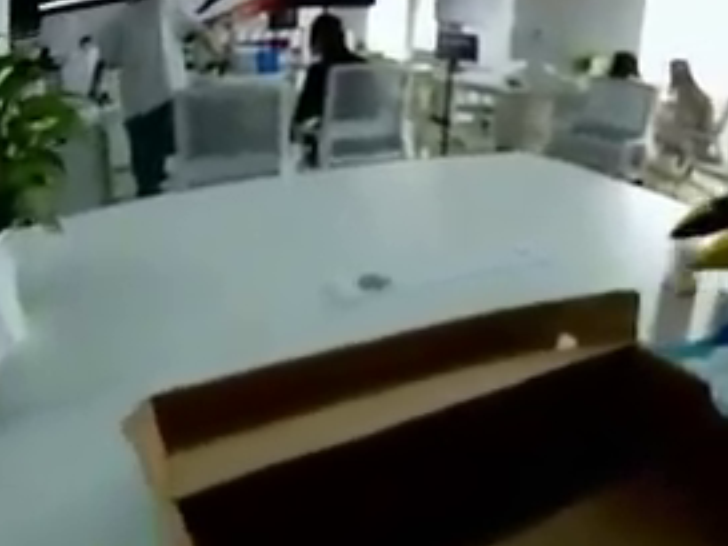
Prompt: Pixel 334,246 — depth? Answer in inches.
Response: That's 30.0 in.

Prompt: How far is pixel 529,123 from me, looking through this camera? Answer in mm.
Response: That's 3654 mm.

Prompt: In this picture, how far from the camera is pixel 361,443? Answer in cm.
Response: 26.3 cm from the camera.

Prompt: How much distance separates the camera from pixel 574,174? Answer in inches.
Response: It's 44.9 in away.

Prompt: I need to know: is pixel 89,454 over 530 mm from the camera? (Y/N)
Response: N

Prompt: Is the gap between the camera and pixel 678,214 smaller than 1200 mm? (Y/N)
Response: Y

